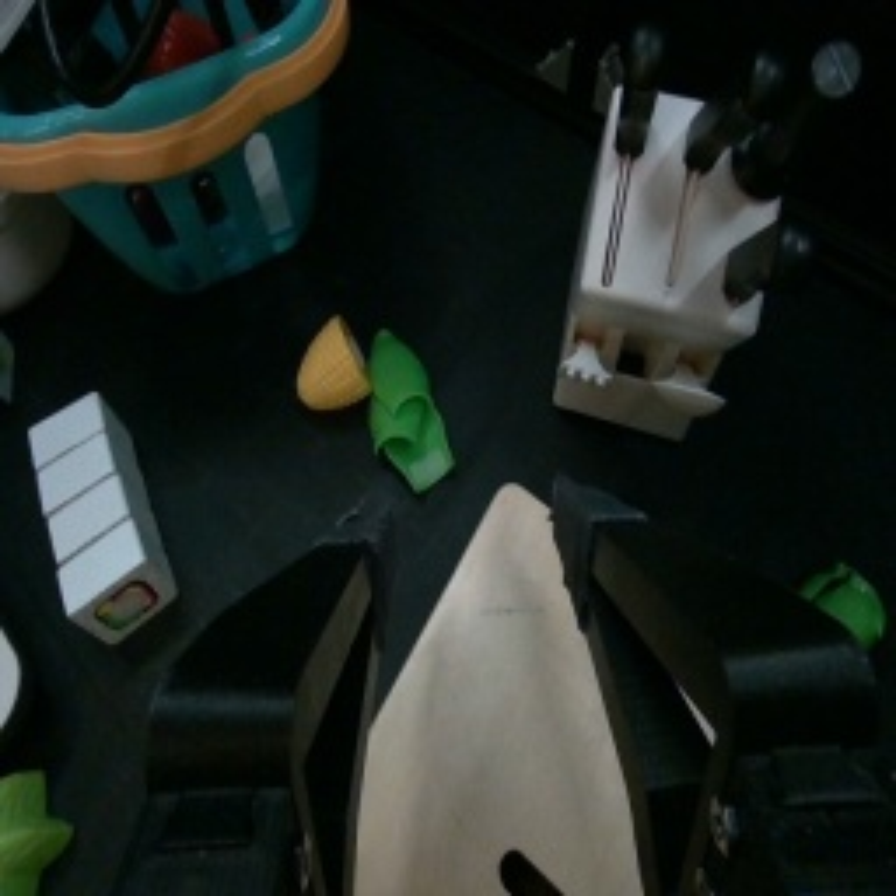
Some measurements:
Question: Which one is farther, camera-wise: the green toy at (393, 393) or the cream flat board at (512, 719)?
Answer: the green toy

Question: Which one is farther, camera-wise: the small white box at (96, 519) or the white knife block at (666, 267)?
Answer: the small white box

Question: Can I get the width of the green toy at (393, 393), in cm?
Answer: 3.6 cm

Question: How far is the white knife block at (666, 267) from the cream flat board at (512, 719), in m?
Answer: 0.145 m

